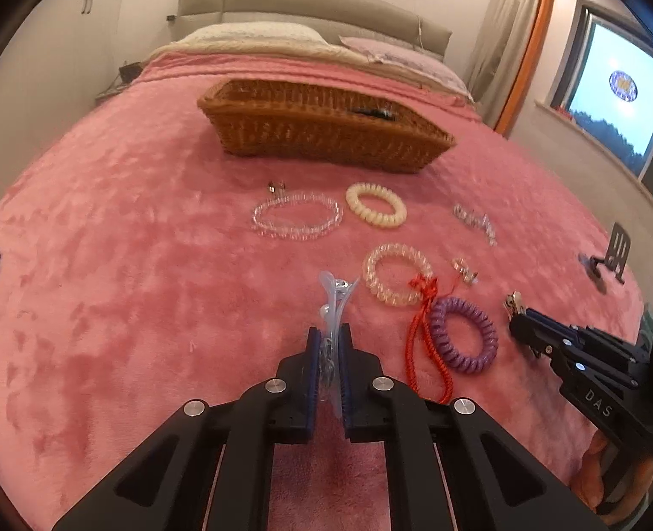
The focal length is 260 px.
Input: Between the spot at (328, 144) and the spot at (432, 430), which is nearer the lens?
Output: the spot at (432, 430)
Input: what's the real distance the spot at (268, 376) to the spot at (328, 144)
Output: 22.1 cm
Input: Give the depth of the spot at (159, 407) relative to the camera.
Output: 8.8 cm
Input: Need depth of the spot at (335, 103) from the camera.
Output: 34.6 cm
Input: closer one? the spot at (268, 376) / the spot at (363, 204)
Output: the spot at (268, 376)
